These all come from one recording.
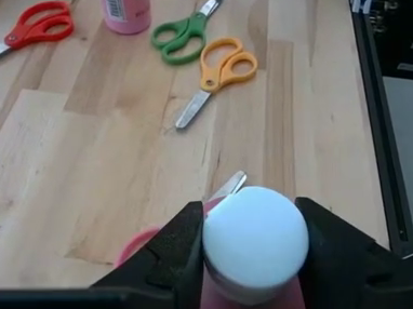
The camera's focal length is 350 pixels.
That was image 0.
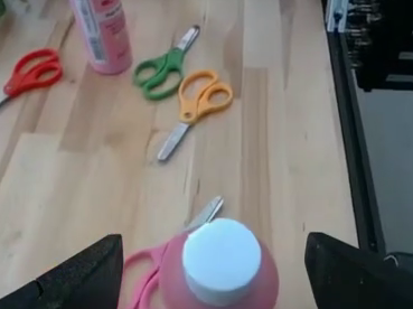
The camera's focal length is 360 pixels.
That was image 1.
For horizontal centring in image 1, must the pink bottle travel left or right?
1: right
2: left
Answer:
1
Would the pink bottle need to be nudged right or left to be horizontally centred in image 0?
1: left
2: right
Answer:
2
